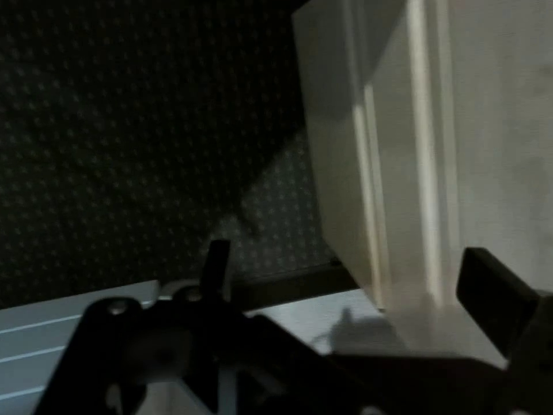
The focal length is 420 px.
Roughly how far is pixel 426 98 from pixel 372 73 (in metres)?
0.105

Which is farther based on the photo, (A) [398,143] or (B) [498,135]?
(A) [398,143]

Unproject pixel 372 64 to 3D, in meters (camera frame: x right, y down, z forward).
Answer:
(0.091, -0.136, 0.405)

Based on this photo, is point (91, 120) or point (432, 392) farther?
point (91, 120)

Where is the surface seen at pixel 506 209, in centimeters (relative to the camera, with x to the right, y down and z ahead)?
(13.5, 0.1, 25.1)

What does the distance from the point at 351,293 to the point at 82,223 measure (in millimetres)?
536

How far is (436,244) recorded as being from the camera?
1.140ft

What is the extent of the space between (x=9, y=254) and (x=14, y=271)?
0.036m

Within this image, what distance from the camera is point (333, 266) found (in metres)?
0.908

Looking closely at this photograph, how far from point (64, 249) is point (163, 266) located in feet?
0.632

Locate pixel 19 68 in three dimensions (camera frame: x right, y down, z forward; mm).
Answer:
(-438, -236, 717)

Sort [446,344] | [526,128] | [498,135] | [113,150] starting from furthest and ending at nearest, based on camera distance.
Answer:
[113,150] → [446,344] → [498,135] → [526,128]

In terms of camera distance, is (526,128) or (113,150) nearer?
(526,128)

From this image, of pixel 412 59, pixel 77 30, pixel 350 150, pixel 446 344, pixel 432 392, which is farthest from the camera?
pixel 77 30

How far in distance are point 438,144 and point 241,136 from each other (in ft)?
1.754

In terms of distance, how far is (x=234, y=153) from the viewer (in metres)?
0.815

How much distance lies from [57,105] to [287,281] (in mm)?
548

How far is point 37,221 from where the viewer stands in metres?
0.799

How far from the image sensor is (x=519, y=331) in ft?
0.414

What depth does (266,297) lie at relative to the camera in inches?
33.21

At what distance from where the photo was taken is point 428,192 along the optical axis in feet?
1.124

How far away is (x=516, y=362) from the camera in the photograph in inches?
3.44

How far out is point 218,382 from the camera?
0.098m
